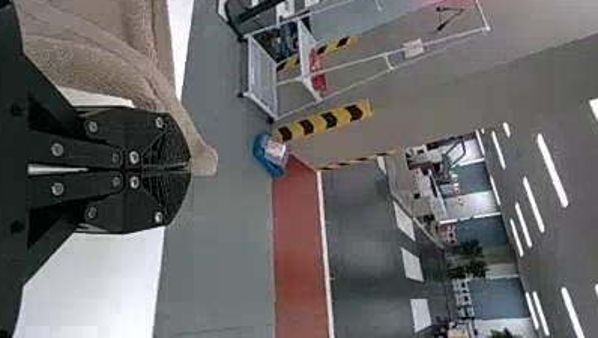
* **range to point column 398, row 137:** 262.7 centimeters
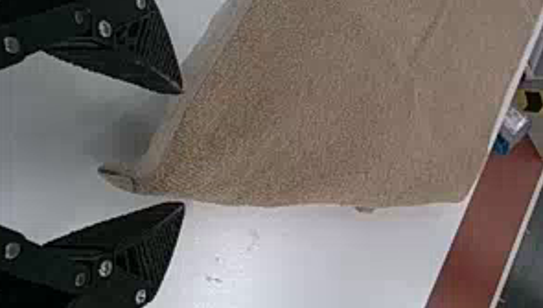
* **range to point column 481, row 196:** 212.8 centimeters
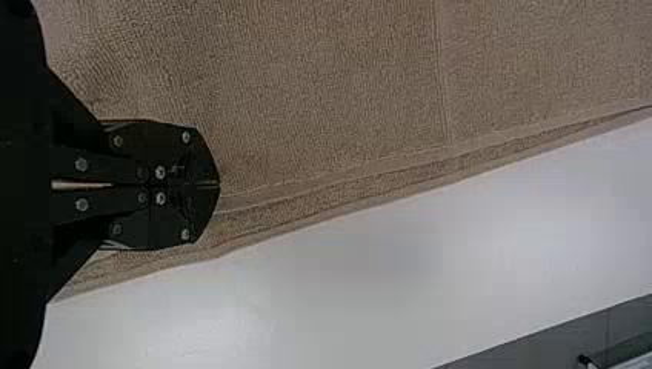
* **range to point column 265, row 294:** 25.1 centimeters
